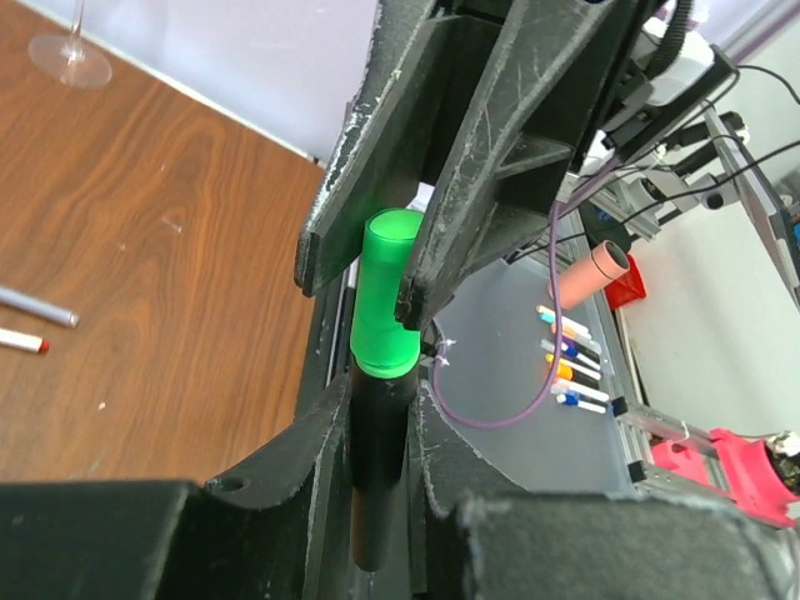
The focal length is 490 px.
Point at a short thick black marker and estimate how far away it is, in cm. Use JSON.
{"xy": [374, 465], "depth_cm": 12.0}
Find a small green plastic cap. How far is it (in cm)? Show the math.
Position in the image: (385, 295)
Edge pixels: (384, 379), (388, 210)
Size in pixels = sqrt((388 - 384)^2 + (379 - 210)^2) = 169 px
Physical size: about 3.7 cm
Depth = focal length * physical size / size in pixels = 490 * 3.7 / 169 = 10.7 cm
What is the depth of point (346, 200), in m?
0.091
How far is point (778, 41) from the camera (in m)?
0.592
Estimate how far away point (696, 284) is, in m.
2.552
